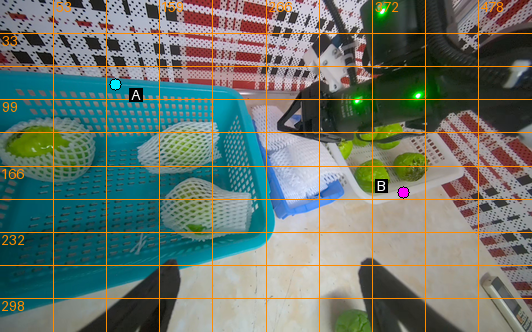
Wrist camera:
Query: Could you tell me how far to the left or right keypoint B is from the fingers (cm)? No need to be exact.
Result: Right by 24 centimetres.
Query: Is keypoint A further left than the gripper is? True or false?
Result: True.
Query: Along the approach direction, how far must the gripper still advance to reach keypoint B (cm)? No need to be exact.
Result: 22 centimetres.
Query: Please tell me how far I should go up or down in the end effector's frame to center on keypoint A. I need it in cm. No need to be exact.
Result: Up by 6 centimetres.
